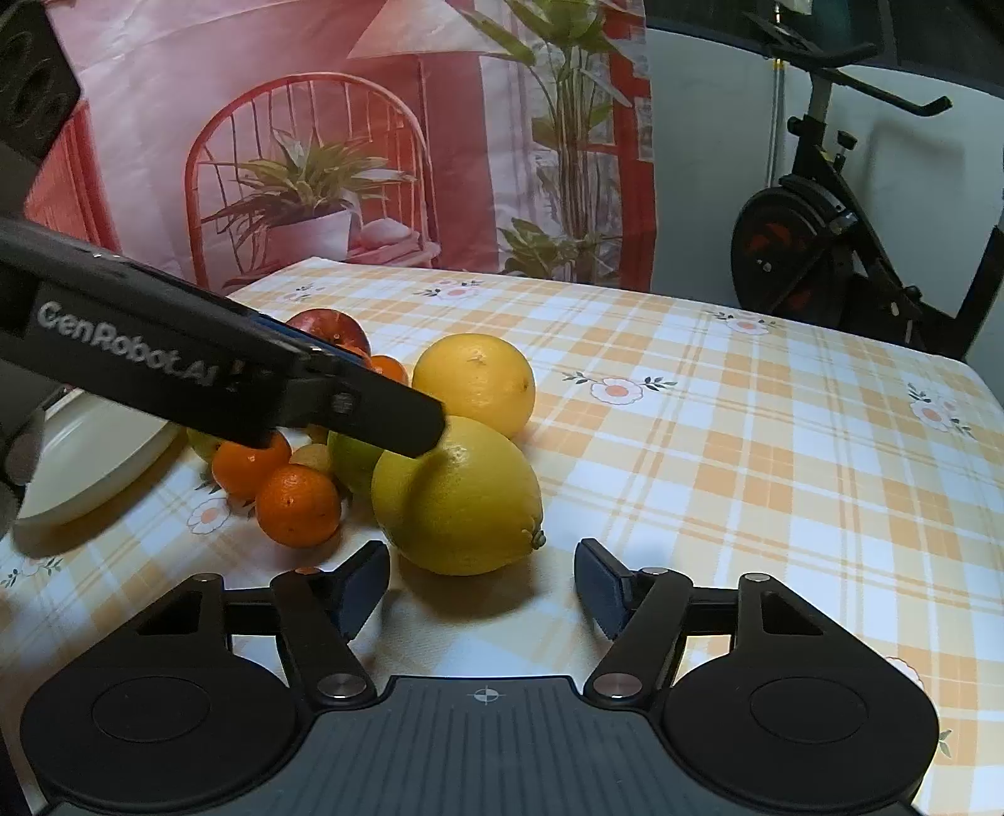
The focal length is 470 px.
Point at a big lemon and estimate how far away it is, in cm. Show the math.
Position in the image: (462, 508)
Edge pixels: (431, 451), (494, 569)
Apparent span = √((494 - 431)² + (569 - 451)²) = 134 px
True span ≈ 4.0 cm
Depth = focal length × true span / apparent span = 470 × 4.0 / 134 = 14.0 cm
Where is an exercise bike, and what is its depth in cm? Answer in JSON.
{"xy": [800, 233], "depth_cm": 89.8}
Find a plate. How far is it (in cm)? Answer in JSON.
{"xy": [99, 445], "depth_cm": 27.6}
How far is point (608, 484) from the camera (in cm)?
20.3
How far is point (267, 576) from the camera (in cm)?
17.9
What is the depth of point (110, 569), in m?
0.185
